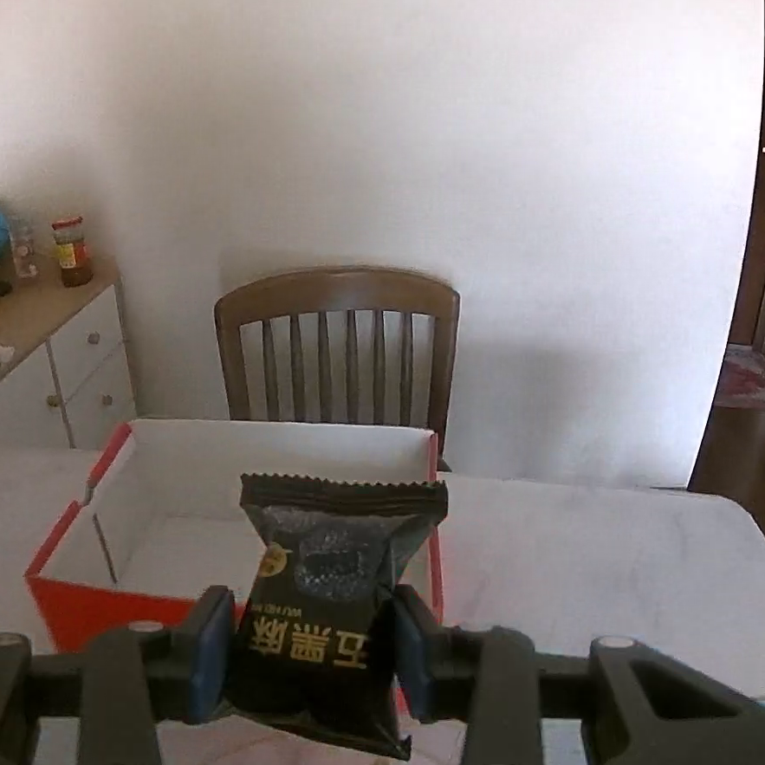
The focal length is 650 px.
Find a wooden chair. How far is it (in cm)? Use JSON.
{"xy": [336, 351], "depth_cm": 124.2}
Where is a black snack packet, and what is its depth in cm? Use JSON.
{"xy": [327, 611], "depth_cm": 13.3}
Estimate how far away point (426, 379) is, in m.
1.244
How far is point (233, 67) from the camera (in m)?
1.006
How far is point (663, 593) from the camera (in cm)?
49.9
